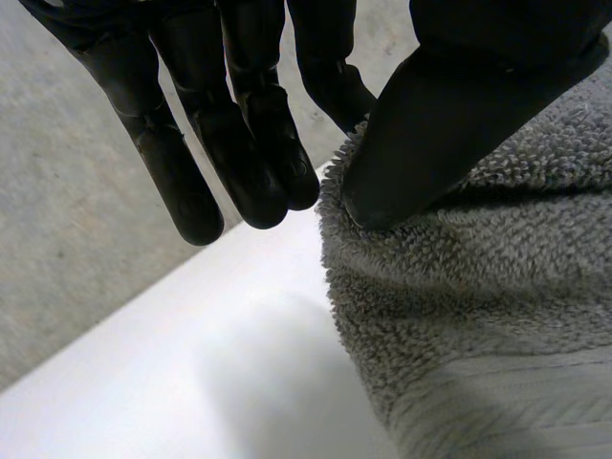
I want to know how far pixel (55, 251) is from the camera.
18.0 in

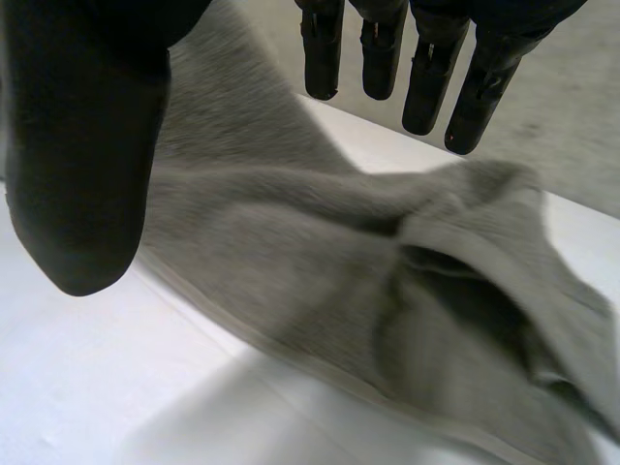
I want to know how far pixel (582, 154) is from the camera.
20.7 in

